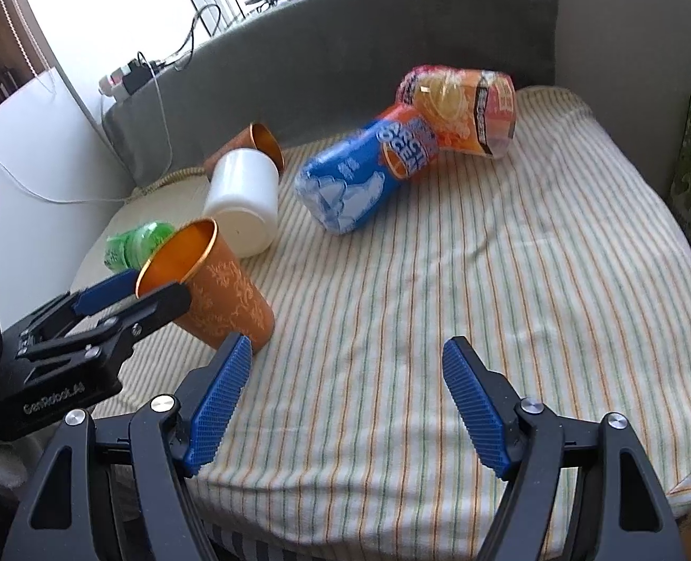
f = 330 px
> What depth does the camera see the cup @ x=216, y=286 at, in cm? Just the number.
17.7
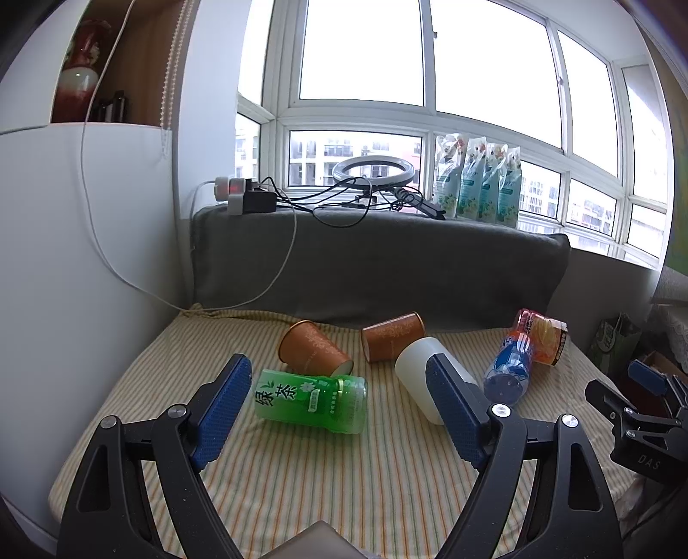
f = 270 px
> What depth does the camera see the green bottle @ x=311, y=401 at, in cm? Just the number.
24.7
